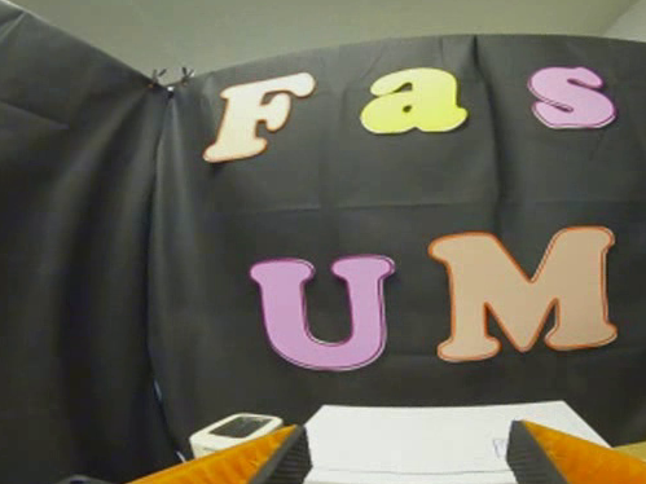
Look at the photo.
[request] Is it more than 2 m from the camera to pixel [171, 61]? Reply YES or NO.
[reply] NO.
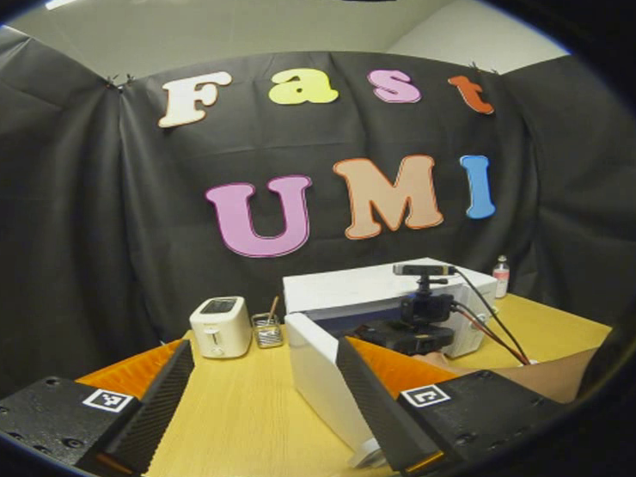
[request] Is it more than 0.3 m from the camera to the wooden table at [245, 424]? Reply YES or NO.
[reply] YES.
